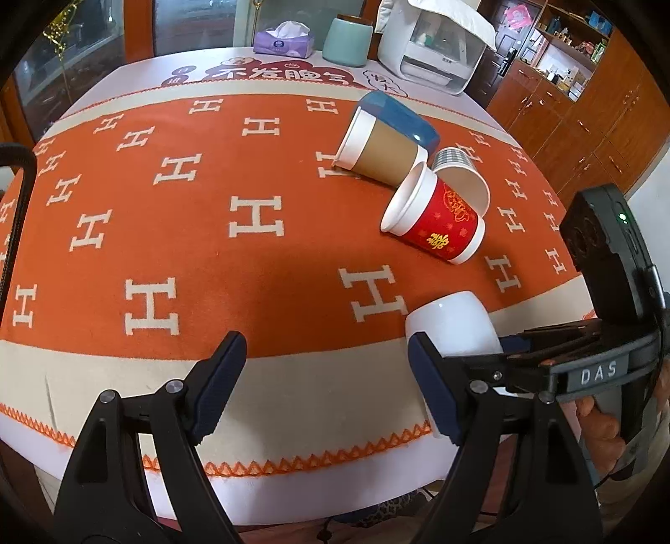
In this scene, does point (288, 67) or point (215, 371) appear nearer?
point (215, 371)

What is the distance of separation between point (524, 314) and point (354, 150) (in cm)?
27.4

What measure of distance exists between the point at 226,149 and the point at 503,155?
1.966 feet

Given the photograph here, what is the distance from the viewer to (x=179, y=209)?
0.688 ft

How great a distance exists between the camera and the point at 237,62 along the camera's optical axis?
1.462ft

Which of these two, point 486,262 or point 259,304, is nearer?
point 259,304

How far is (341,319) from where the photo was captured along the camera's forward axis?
194 mm

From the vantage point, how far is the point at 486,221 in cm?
30.8

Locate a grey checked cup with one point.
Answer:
[460,173]

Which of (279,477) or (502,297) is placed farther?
(502,297)

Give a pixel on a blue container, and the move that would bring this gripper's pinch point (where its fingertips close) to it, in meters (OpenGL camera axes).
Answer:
(398, 119), offset (0.086, 0.217, -0.145)

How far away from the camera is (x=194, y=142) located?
0.261 metres

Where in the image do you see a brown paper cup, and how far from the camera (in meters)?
(383,151), 0.235 meters

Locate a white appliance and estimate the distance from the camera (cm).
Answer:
(431, 55), 48.6 cm

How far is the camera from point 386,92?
0.467 m

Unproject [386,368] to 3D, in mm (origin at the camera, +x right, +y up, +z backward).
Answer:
(44, -78, -182)

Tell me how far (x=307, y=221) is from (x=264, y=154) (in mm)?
109

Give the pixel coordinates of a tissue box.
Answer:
[284, 40]

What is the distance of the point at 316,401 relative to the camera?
16.0 centimetres

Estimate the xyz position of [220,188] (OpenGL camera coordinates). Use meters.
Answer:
(-0.108, 0.077, -0.232)

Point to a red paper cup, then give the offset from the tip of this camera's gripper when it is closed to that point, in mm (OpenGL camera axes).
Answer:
(433, 221), offset (86, 72, -68)

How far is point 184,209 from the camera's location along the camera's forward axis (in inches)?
8.32

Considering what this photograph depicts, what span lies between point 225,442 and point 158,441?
0.377 feet
